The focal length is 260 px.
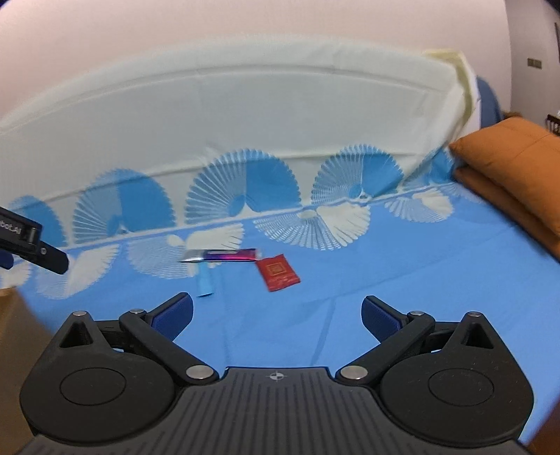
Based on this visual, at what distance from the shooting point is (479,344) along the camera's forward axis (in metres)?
0.066

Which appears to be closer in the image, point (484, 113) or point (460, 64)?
point (460, 64)

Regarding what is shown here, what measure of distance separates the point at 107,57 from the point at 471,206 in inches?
43.56

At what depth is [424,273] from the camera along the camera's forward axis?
16.26 inches

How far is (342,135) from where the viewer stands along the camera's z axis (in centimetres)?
59.8

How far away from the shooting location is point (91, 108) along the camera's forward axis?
0.422 metres

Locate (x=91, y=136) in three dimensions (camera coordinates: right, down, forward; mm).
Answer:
(-417, -219, 445)

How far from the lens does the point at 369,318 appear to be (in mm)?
118

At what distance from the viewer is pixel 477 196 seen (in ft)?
2.126

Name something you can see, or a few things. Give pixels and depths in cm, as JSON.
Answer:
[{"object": "light blue stick packet", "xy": [205, 282], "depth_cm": 43.7}, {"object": "blue sheet", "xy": [385, 280], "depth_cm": 41.2}, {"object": "red sachet", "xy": [278, 272], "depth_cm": 44.9}, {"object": "cream blanket", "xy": [245, 104], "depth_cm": 52.3}]

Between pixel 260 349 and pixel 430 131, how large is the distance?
74.7 cm

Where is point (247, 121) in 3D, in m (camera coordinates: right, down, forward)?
(-0.067, -0.248, 0.538)

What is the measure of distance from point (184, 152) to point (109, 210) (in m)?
0.222

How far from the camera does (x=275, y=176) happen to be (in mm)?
594

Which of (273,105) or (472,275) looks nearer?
(472,275)

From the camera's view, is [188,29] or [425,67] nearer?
[188,29]

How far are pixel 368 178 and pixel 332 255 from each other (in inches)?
10.98

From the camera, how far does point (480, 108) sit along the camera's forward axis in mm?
678
